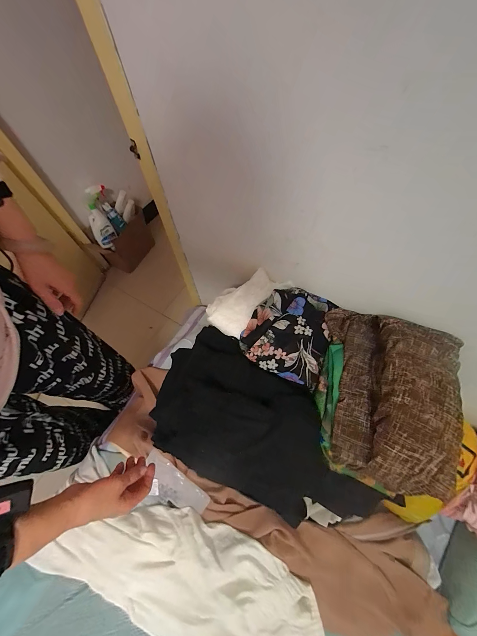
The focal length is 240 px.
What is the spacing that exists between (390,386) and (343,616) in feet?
1.69

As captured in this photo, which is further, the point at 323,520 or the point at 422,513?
the point at 422,513

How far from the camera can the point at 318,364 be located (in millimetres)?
427

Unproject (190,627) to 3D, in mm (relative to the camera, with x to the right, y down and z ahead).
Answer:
(-95, 617, 468)

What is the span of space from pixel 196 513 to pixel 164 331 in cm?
92.1

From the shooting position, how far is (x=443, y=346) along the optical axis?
36.7cm

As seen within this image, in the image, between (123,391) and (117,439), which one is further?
(123,391)

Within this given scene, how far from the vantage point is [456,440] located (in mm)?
312

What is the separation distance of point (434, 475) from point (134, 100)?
2.164 ft

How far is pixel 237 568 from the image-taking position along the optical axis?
482mm

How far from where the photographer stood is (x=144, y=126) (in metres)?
0.39

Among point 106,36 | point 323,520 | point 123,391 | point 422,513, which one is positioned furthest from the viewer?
point 123,391

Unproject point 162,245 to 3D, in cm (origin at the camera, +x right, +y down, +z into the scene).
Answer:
(-45.5, -43.6, 149.1)

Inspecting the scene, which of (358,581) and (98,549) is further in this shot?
(98,549)

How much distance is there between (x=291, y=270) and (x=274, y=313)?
89 millimetres

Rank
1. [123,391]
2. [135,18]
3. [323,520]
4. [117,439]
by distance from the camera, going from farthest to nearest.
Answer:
[123,391]
[117,439]
[323,520]
[135,18]

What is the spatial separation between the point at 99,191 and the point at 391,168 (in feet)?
4.47

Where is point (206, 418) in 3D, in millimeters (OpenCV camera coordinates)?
(-58, 187, 446)

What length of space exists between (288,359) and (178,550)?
1.581 ft

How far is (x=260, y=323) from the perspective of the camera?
0.44m

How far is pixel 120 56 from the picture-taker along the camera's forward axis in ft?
1.05

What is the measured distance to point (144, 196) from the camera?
1327 millimetres

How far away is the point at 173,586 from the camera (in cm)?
48.7
